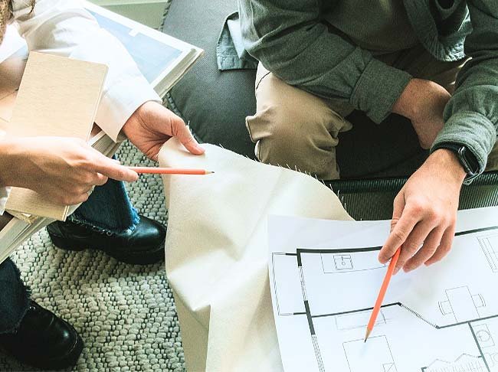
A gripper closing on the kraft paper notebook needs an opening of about 11 cm.
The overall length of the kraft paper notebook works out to 22 cm.
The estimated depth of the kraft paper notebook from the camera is 114 cm.
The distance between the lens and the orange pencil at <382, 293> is 108 cm.
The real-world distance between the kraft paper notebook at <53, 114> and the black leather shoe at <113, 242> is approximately 56 cm.
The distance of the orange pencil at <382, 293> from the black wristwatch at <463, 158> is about 22 cm.
